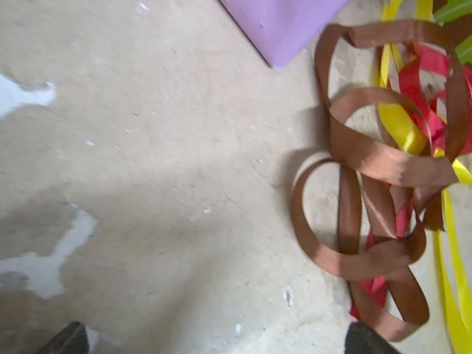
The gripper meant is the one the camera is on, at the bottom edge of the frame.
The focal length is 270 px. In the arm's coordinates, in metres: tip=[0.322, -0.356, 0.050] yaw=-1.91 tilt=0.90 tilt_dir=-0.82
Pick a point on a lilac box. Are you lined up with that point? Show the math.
Lilac box: pixel (282, 5)
Where the gripper would land if lowered vertically: (182, 324)
Offset right in the picture ≈ 0.038 m
Offset up in the picture ≈ 0.161 m
Picture right, in the arm's axes = (cos(yaw), sin(yaw)) = (cos(-1.91), sin(-1.91)) = (-0.333, -0.943)
Picture up, in the arm's axes = (-sin(yaw), cos(yaw)) = (0.943, -0.333)
Move = offset right × picture right + offset up × picture up = 0.038 × (-0.333, -0.943) + 0.161 × (0.943, -0.333) = (0.139, -0.089) m
Target = tip + move = (0.322, -0.356) + (0.139, -0.089) = (0.461, -0.445) m
Length of the move = √(0.139² + (-0.089)²) = 0.165 m
Lined up (within 0.02 m)? 0.165 ≥ 0.02, so no
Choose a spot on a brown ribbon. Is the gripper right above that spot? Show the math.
Brown ribbon: pixel (401, 177)
Where the gripper would land if lowered vertically: (182, 324)
Offset right in the picture ≈ 0.135 m
Offset up in the picture ≈ 0.078 m
Picture right, in the arm's axes = (cos(yaw), sin(yaw)) = (cos(-1.91), sin(-1.91)) = (-0.333, -0.943)
Picture up, in the arm's axes = (-sin(yaw), cos(yaw)) = (0.943, -0.333)
Move = offset right × picture right + offset up × picture up = 0.135 × (-0.333, -0.943) + 0.078 × (0.943, -0.333) = (0.029, -0.153) m
Target = tip + move = (0.322, -0.356) + (0.029, -0.153) = (0.351, -0.509) m
Length of the move = √(0.029² + (-0.153)²) = 0.156 m
Lined up (within 0.02 m)? 0.156 ≥ 0.02, so no
